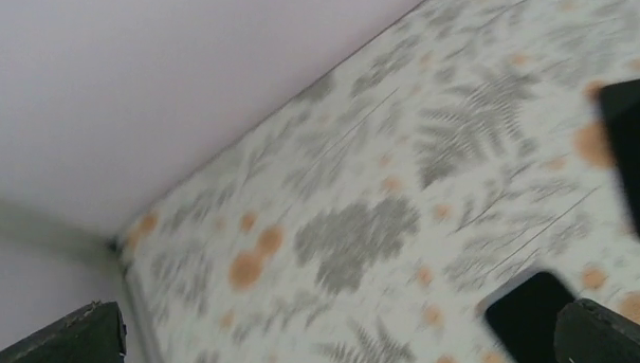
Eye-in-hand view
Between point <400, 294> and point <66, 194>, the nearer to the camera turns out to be point <400, 294>.
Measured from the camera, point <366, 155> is 19.1 in away.
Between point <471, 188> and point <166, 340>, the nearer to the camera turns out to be point <471, 188>.
